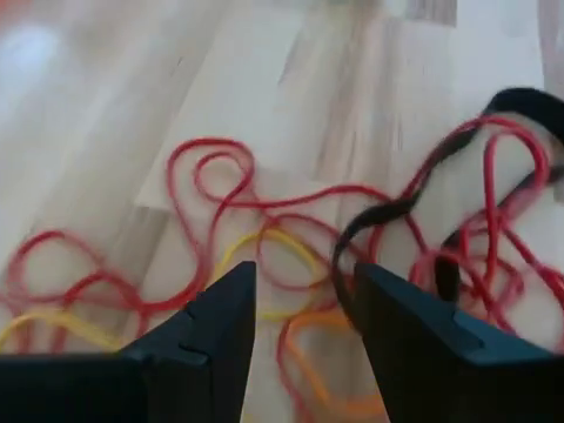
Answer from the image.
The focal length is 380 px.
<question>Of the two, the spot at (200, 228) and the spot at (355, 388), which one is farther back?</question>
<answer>The spot at (200, 228).</answer>
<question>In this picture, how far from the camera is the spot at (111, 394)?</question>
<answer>Roughly 1.3 inches.</answer>
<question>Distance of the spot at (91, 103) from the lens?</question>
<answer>Roughly 7.8 inches.</answer>
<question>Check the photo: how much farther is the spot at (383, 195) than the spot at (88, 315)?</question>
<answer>Roughly 1.0 inches.</answer>
